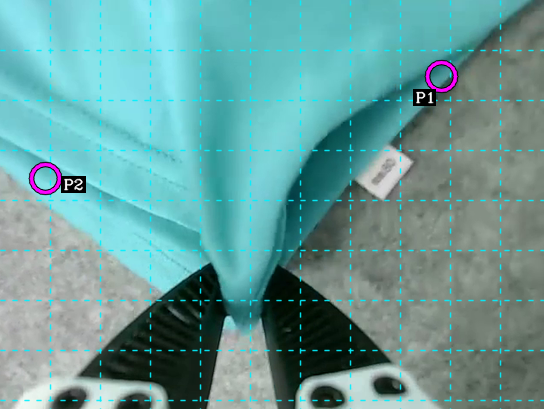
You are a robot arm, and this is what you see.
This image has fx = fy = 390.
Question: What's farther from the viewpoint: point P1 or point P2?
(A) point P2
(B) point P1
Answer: A

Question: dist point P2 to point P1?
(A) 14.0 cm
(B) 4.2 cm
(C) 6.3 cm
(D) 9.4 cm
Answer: A

